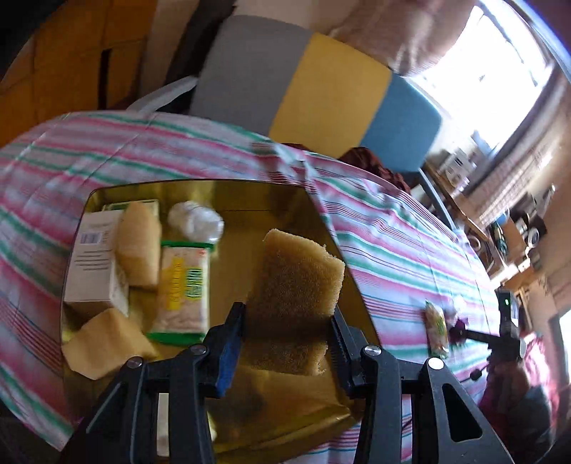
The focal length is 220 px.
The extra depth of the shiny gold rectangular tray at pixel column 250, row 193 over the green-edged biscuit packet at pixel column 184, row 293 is 91mm.
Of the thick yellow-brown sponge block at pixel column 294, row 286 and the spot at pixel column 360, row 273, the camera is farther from the spot at pixel column 360, row 273.
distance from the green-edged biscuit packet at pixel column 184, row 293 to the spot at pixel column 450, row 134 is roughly 1668mm
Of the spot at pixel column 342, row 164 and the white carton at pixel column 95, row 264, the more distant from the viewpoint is the spot at pixel column 342, row 164.
